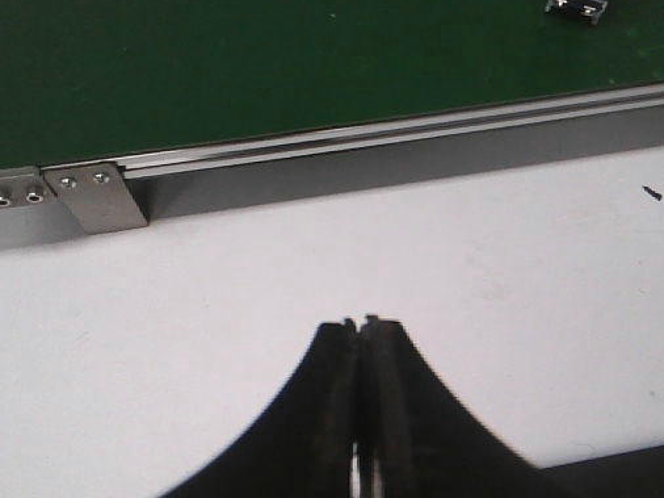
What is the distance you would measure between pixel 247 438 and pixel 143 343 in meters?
0.287

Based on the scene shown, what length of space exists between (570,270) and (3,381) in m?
0.312

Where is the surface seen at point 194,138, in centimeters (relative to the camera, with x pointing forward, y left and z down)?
(32.1, 6.8, -5.5)

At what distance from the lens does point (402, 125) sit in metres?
0.330

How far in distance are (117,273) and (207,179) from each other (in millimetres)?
76

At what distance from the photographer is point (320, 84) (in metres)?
0.336

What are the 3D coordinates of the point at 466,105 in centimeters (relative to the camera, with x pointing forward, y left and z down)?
(33.1, -7.0, -7.5)

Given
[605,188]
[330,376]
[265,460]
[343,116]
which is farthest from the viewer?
[605,188]

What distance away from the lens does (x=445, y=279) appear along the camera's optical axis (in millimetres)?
367

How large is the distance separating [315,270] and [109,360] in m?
0.118

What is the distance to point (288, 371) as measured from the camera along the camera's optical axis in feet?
1.136

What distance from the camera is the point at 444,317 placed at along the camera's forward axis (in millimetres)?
358

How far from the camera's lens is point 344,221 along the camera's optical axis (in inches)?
15.02

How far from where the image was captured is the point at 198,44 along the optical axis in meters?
0.346

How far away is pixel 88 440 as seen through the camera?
332 millimetres

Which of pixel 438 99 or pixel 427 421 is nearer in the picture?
pixel 427 421

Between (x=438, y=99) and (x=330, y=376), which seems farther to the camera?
(x=438, y=99)
